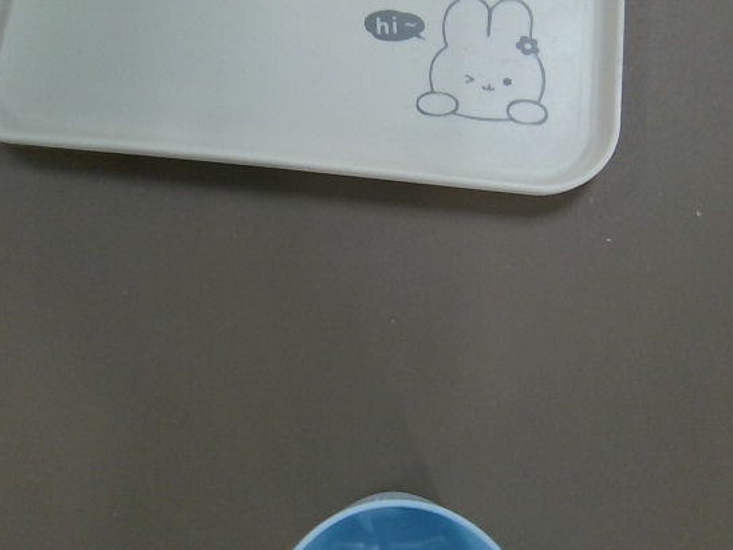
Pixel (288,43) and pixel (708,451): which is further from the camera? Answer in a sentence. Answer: Comparing how far pixel (288,43) and pixel (708,451) are from the camera, the farther is pixel (288,43).
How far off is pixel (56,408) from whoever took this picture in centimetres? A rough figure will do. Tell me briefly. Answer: Looking through the camera, pixel (56,408) is about 26 cm away.
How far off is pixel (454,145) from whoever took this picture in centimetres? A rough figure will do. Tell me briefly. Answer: Pixel (454,145) is at a depth of 28 cm.
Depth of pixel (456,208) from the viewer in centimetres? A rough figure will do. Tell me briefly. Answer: The camera depth at pixel (456,208) is 28 cm.
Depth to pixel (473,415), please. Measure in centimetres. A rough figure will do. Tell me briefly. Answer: The range from the camera to pixel (473,415) is 26 cm.
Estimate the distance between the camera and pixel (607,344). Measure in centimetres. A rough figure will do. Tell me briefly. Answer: The z-distance from the camera to pixel (607,344) is 26 cm.
